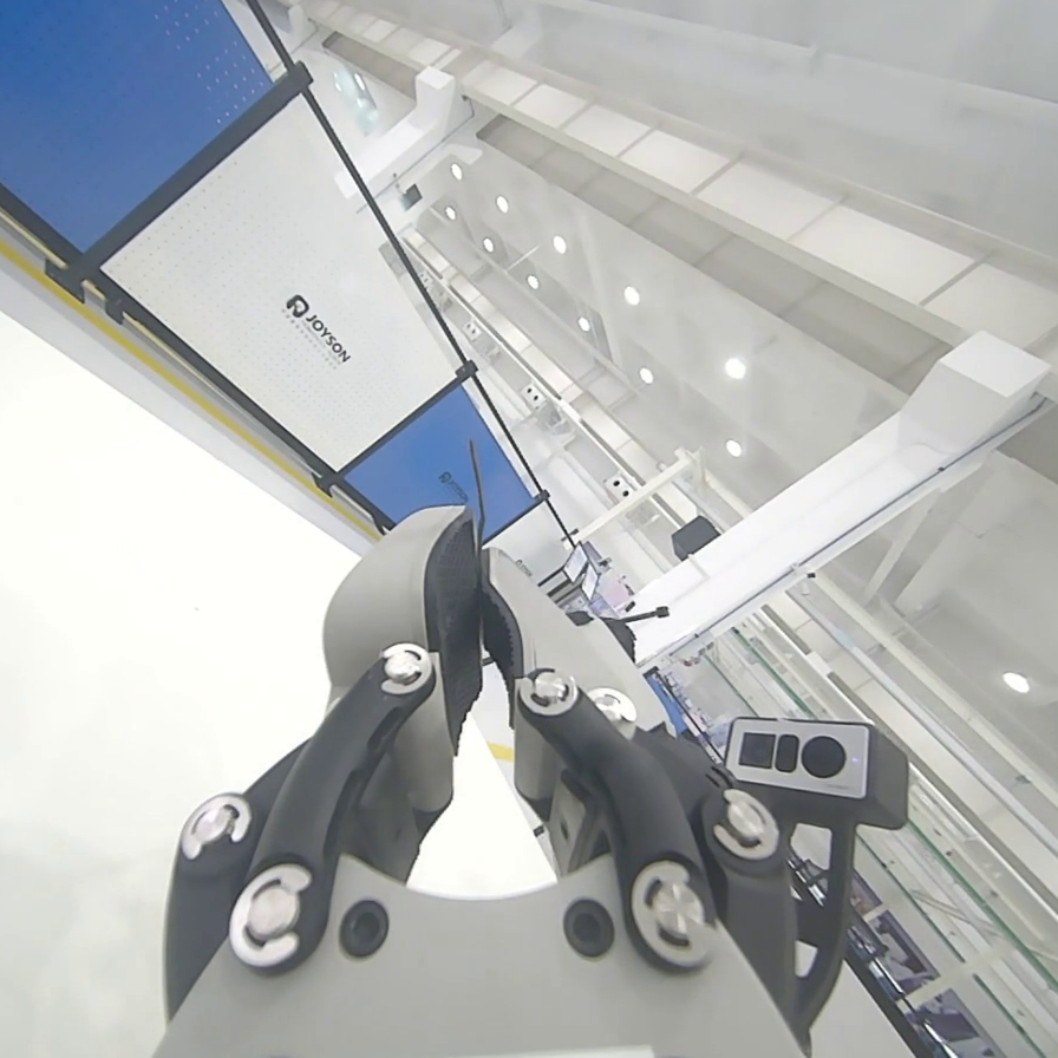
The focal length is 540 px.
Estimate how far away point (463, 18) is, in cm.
496.2
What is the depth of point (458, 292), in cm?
657.6
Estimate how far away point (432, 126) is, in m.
5.26
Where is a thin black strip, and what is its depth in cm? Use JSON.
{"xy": [293, 79], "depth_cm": 155.6}
